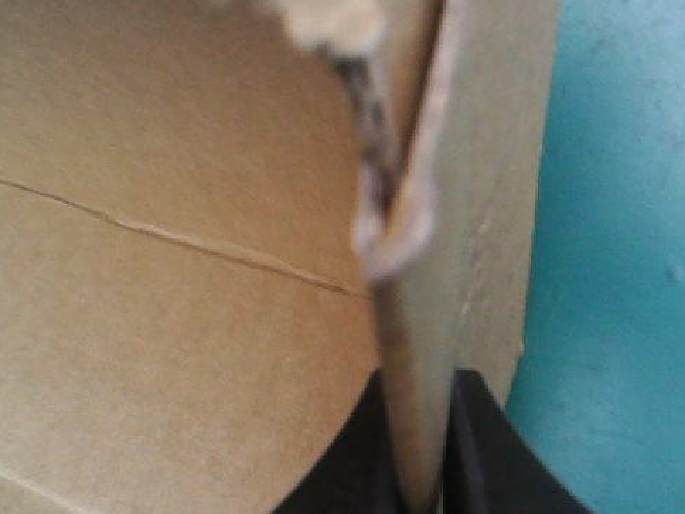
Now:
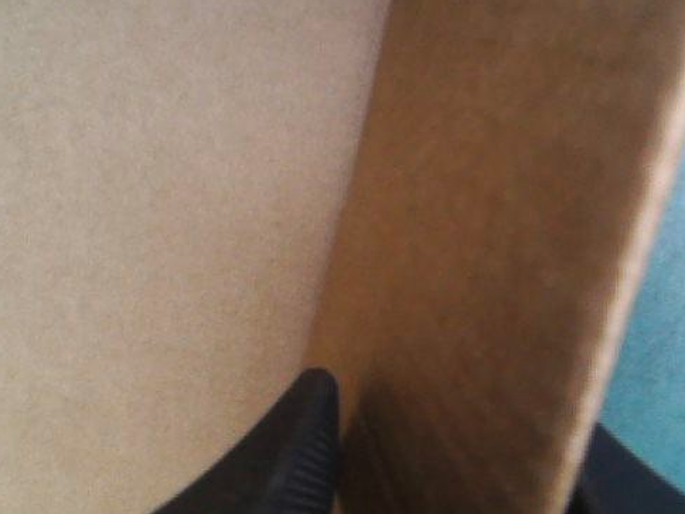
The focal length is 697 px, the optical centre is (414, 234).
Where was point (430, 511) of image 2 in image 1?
moved
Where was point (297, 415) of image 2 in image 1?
on the gripper
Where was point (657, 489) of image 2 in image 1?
on the gripper
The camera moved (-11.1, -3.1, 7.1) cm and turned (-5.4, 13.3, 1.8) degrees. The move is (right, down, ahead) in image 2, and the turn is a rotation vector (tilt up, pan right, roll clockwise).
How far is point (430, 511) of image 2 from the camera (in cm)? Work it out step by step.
Same point in image 1: it moved, so can't triangulate
Depth ≈ 9.4 cm
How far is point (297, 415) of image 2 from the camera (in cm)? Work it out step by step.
Same point in image 1: it moves with the camera, so can't triangulate
Depth ≈ 9.9 cm
